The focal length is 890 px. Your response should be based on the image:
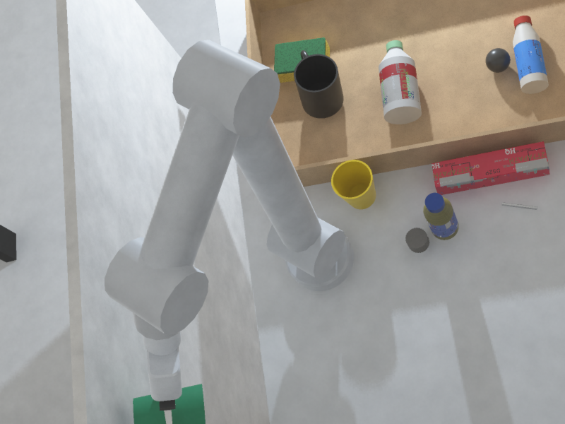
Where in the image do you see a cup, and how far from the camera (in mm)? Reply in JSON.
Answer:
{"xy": [354, 184], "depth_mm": 1584}

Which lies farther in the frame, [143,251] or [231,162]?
[231,162]

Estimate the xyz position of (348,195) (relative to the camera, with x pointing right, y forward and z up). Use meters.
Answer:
(0.117, 1.582, 0.029)

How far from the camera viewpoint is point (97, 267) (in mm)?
1383

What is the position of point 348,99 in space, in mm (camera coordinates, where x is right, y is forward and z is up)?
(123, 1655, 208)

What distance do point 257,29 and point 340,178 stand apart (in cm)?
39.0

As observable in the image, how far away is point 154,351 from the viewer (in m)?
1.187

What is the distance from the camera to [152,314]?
107.8 centimetres

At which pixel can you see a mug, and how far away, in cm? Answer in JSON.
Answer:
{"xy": [318, 78], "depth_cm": 165.3}

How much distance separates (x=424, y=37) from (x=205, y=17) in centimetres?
130.9

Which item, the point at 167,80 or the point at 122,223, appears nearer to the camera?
the point at 122,223

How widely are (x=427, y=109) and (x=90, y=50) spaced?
608 millimetres

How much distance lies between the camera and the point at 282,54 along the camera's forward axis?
168.9 cm

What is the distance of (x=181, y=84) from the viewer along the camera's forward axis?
3.488ft

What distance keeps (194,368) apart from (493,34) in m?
0.824

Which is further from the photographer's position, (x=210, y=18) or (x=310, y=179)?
(x=210, y=18)

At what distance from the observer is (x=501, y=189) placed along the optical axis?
1508 mm

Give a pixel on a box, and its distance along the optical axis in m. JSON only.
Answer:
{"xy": [491, 168], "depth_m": 1.486}

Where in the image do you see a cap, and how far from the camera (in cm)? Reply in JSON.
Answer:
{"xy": [417, 240], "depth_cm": 149.5}

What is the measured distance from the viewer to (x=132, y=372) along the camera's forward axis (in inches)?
55.52

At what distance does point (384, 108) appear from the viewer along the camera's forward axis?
1569mm
